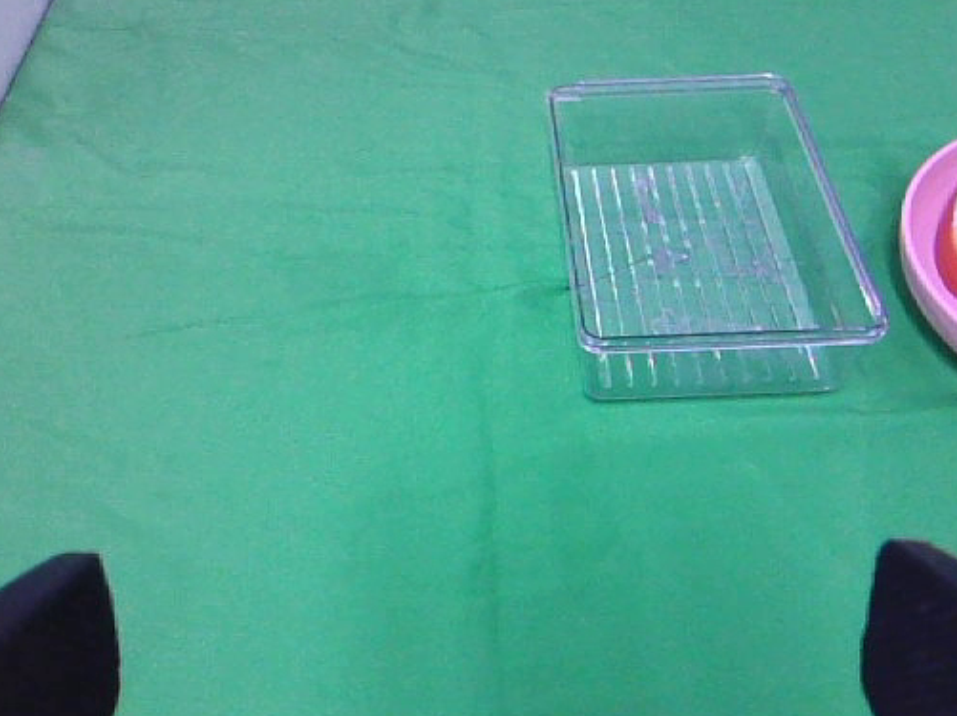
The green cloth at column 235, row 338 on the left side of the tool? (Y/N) Y
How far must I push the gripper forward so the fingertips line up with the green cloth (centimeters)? 34.6 cm
